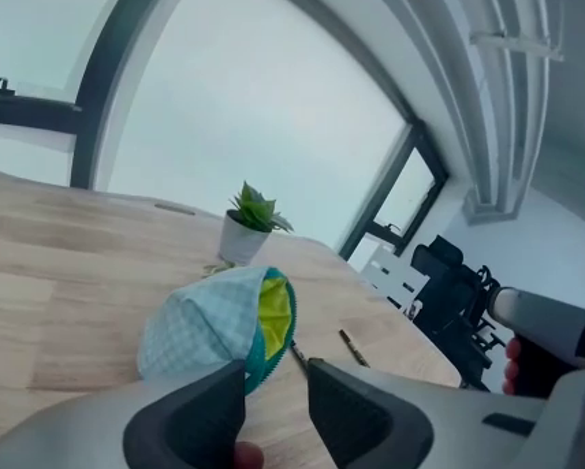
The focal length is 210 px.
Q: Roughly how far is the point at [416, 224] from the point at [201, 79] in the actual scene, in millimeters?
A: approximately 2218 millimeters
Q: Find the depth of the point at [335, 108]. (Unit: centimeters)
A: approximately 108.2 centimeters
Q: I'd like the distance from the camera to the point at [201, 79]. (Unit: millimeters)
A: approximately 710 millimeters
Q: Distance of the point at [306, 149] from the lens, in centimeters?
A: approximately 112.6 centimeters
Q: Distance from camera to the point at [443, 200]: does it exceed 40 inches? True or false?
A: true
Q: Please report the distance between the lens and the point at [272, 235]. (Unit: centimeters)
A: approximately 73.5 centimeters
